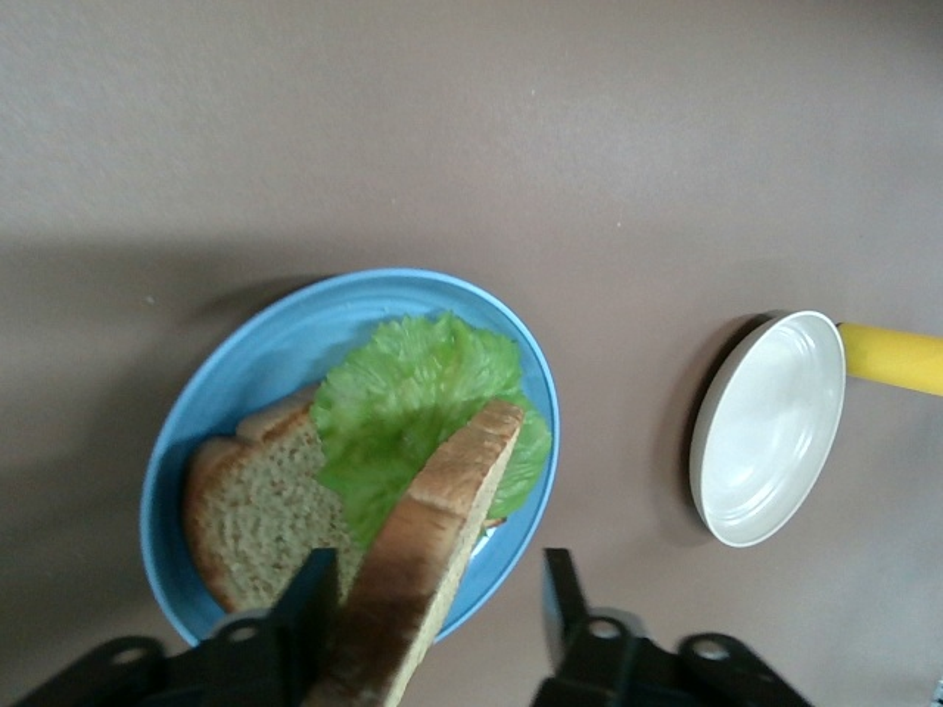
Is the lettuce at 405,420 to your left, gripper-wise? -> yes
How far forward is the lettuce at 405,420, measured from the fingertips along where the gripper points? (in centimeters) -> Roughly 9.1 cm.
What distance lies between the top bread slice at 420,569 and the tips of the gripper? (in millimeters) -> The gap is 29 mm.
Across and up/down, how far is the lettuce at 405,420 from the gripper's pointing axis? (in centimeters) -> Move the gripper 2.1 cm to the left and 2.8 cm up.
